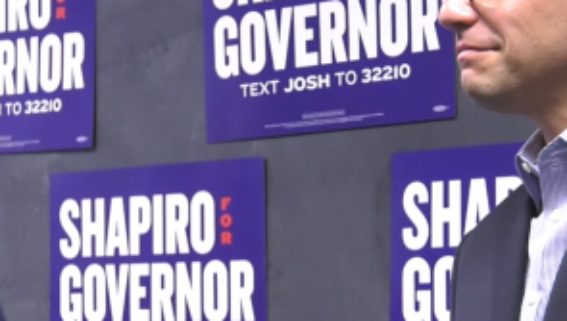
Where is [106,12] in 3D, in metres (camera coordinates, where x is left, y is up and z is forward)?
(0.45, 0.38, 3.44)

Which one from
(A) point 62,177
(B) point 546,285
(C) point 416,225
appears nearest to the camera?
(B) point 546,285

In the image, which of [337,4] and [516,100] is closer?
[516,100]

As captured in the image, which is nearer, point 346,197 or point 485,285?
point 485,285

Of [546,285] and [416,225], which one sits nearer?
[546,285]

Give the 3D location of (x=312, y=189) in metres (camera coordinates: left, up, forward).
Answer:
(-0.07, -0.07, 3.08)

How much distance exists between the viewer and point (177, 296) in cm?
325

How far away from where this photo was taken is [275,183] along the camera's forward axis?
3.14 meters

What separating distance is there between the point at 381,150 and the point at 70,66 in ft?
3.10

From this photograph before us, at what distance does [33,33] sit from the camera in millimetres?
3565

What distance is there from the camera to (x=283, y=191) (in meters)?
3.13

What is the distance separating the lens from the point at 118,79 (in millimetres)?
3400

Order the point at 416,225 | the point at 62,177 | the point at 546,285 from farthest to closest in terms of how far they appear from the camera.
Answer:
the point at 62,177
the point at 416,225
the point at 546,285

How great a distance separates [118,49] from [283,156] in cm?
57

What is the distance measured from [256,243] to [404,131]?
459mm

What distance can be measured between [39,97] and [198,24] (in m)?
0.53

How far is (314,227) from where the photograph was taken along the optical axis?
307 centimetres

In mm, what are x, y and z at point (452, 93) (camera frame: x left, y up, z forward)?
(-366, 145, 2889)

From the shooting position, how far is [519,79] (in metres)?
1.96

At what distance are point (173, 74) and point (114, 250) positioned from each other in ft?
1.54

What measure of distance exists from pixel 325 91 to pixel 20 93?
0.94 m

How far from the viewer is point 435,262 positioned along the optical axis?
2.86 m

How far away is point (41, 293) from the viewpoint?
346cm
